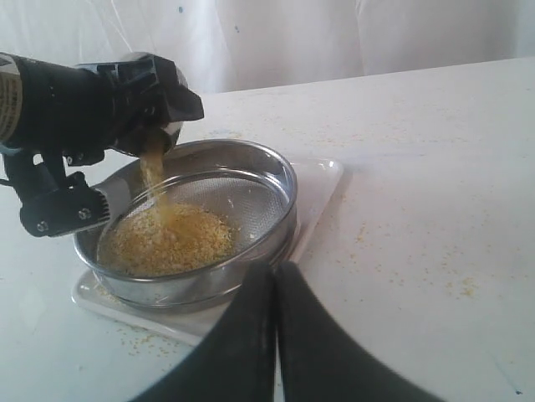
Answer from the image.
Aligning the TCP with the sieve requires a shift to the left.
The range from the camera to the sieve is 47 cm.
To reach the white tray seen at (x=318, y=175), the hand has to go right.
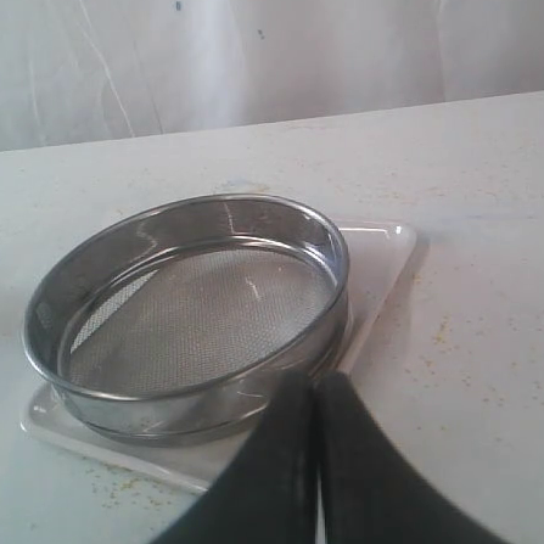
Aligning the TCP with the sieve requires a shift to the left.
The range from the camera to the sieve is 42 cm.
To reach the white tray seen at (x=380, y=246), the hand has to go right.
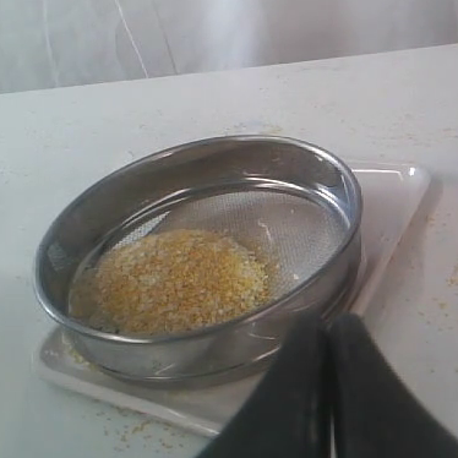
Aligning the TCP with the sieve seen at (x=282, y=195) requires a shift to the left.
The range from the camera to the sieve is 47 cm.
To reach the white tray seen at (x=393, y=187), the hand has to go right.
